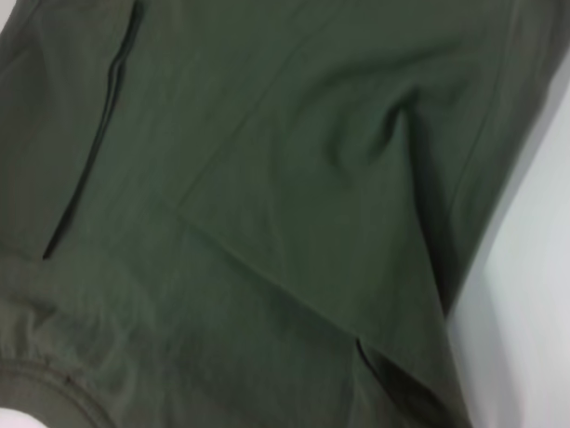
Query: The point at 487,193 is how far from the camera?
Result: 0.227 m
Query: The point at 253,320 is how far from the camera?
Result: 0.262 m
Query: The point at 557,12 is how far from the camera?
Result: 0.233 m
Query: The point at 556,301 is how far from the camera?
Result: 0.206 m
